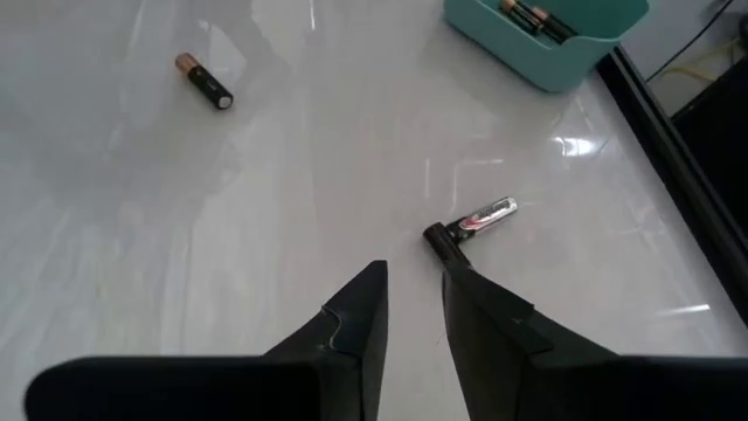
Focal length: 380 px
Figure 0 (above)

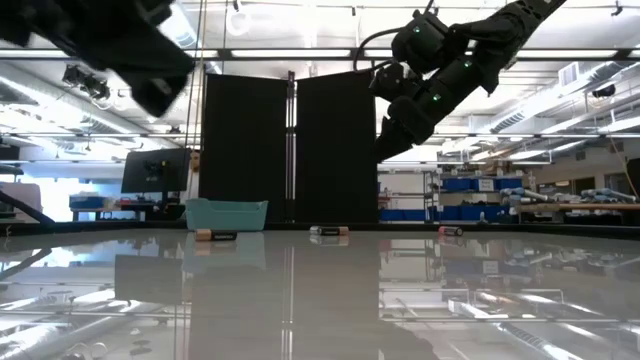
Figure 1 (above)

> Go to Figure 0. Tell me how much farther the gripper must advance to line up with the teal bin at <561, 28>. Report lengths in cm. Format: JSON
{"estimate_cm": 28.2}
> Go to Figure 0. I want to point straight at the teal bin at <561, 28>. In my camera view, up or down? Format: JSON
{"estimate": "up"}
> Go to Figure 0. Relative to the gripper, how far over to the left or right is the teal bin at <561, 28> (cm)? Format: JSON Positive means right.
{"right_cm": 15.5}
